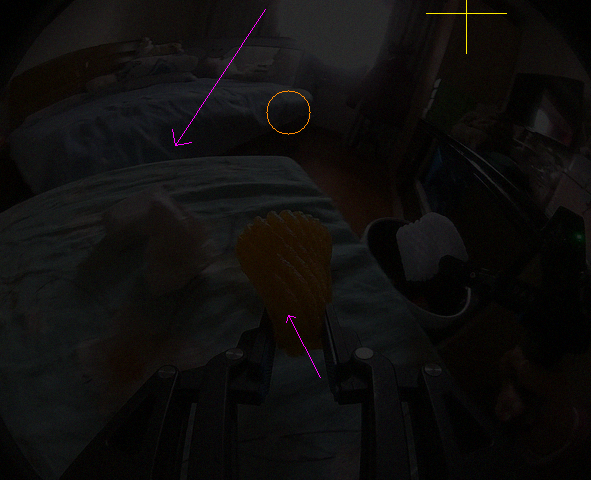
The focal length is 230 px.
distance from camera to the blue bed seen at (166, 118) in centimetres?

Around 42.9 centimetres.

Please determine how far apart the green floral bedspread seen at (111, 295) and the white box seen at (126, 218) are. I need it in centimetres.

Around 7.6 centimetres.

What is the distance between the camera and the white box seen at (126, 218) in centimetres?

Around 17.3 centimetres.

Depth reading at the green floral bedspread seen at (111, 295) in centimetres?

Around 14.5 centimetres.

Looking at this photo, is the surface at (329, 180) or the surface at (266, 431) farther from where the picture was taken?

The surface at (329, 180).

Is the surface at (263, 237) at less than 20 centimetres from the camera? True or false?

True.

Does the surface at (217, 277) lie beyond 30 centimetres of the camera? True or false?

False.

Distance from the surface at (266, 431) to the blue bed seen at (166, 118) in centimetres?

Around 63.6 centimetres.

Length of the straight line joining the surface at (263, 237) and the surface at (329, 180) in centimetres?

Around 145.8 centimetres.

